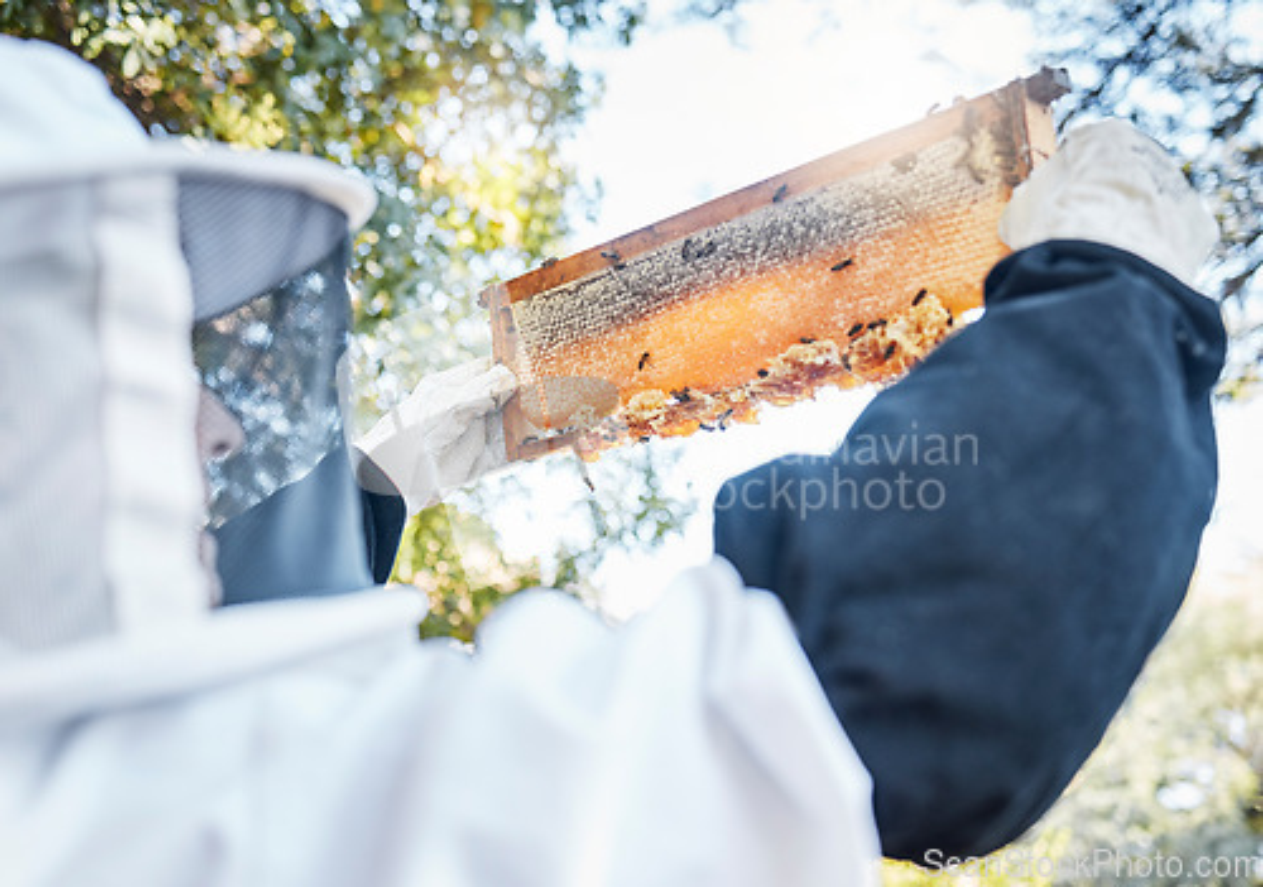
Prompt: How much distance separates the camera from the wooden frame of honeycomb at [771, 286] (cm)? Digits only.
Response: 88.9

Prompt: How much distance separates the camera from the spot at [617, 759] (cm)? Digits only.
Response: 36.2

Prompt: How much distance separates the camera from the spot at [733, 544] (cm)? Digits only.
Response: 48.1

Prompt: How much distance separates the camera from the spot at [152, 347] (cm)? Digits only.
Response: 38.1

